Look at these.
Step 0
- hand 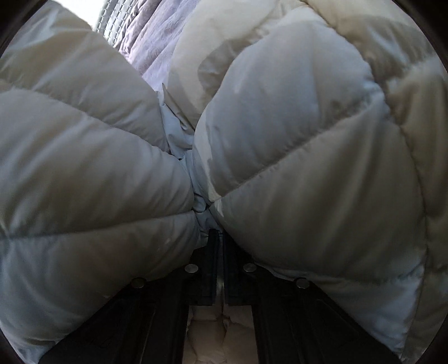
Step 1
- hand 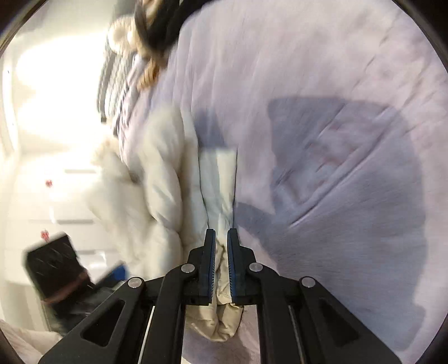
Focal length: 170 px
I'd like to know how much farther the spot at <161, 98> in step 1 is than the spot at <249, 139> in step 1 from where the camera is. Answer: ~0.27 m
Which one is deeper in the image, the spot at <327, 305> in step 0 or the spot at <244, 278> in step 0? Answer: the spot at <244, 278> in step 0
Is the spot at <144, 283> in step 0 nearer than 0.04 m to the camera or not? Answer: no
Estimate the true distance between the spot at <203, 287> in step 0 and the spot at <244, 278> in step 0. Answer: ~0.02 m
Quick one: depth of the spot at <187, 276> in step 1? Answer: ~0.08 m
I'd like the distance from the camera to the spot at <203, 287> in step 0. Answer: ~0.06 m
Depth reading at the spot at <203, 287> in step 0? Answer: ~0.06 m
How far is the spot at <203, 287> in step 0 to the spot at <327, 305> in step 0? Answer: ~0.05 m
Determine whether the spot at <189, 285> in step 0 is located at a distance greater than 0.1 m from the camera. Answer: no
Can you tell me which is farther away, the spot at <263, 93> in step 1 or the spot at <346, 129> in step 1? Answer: the spot at <263, 93> in step 1
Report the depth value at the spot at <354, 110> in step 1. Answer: ~0.07 m
